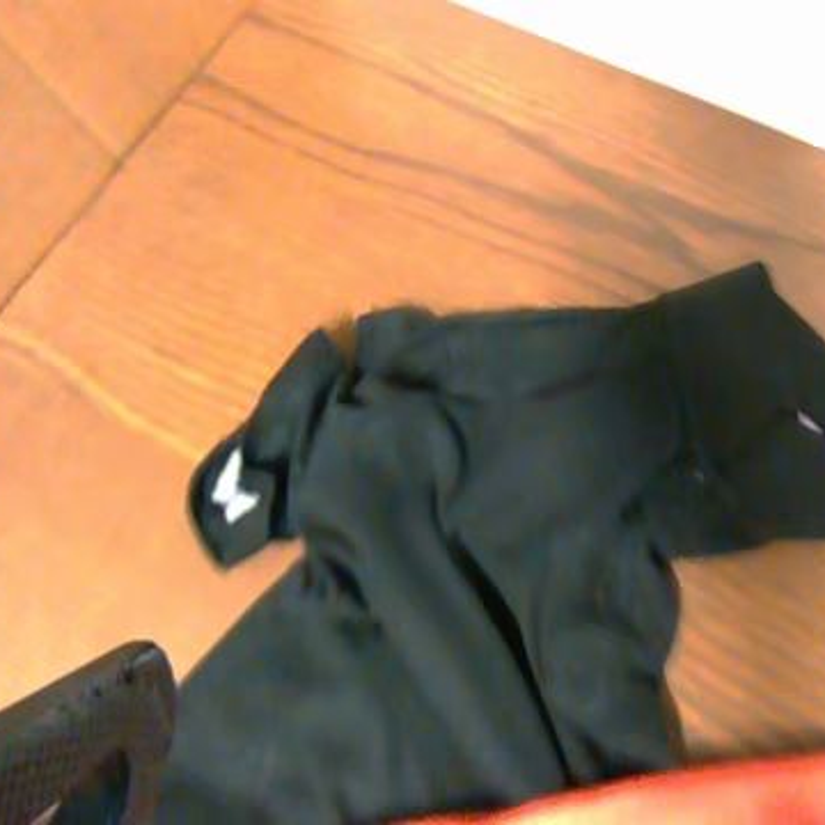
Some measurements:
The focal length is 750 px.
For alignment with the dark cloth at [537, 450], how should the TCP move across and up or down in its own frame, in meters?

Move the gripper 0.01 m to the right and 0.12 m down.

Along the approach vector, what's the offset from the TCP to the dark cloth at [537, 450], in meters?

Something like 0.27 m.

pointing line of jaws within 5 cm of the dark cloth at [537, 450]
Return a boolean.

False

